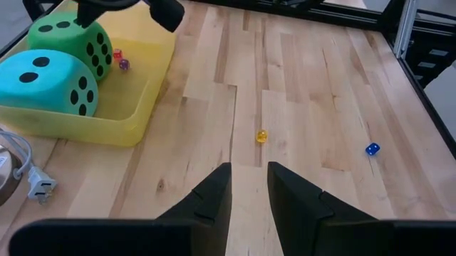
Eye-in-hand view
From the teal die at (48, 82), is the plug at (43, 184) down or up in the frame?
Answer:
down
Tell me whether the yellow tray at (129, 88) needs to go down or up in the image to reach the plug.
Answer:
down
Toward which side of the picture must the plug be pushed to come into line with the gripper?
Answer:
right
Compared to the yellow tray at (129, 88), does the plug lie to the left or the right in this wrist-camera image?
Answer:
left
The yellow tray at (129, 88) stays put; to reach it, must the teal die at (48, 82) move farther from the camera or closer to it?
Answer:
farther
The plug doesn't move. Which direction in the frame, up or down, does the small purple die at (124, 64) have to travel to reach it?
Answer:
down
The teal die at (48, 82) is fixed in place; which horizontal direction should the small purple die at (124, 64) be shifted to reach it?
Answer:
left
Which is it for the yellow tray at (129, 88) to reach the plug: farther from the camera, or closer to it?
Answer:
closer
